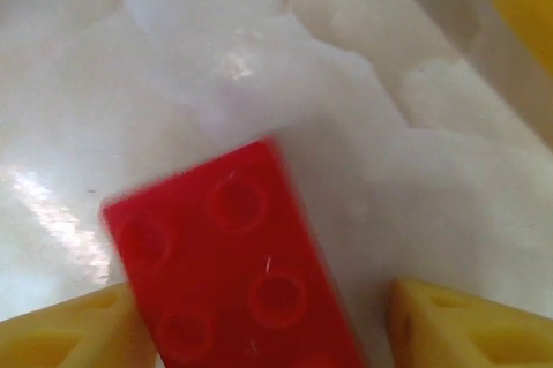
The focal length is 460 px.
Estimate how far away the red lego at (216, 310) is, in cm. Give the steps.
Real span ≈ 3.0 cm
Opposite edges: (153, 337), (323, 267)
Span in the image = √((323 − 153)² + (337 − 267)²) = 184 px
Depth = focal length × real span / span in the image = 460 × 3.0 / 184 = 7.5 cm
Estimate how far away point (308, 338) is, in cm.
7.3
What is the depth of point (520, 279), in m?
0.09
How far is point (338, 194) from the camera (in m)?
0.09
